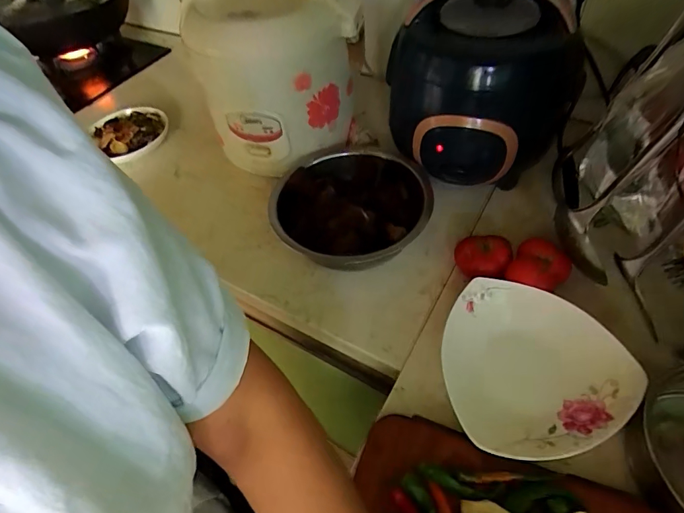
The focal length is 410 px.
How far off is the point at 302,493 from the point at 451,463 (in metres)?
0.183

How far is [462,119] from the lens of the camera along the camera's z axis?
0.515 meters

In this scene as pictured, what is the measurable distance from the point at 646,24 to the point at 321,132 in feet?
1.815

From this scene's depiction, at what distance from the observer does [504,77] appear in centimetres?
52.8

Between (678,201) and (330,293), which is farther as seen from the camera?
(330,293)

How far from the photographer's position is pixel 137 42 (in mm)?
1049

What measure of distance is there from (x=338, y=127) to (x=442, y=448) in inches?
18.37

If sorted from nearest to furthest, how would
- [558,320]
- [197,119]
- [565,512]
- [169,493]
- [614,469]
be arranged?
[169,493], [565,512], [614,469], [558,320], [197,119]

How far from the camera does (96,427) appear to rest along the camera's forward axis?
16.7cm

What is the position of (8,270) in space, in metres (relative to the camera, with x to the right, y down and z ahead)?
(-0.113, 0.005, 0.138)

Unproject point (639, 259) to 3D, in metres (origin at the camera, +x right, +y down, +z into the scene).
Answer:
(0.308, 0.003, 0.420)

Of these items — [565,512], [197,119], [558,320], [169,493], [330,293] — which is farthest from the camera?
[197,119]

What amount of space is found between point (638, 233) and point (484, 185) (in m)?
0.218

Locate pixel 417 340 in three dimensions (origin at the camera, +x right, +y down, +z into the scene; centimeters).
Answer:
(9.2, 10.2, 49.4)

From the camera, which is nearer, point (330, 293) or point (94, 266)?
point (94, 266)

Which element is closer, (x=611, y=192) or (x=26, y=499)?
(x=26, y=499)

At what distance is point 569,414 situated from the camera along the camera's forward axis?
0.420 m

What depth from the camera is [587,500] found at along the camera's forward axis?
14.07 inches

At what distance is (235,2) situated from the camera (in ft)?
1.843

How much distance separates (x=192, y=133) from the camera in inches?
43.54

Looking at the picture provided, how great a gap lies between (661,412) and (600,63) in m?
0.583

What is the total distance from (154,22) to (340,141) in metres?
0.700

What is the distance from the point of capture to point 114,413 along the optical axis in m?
0.171
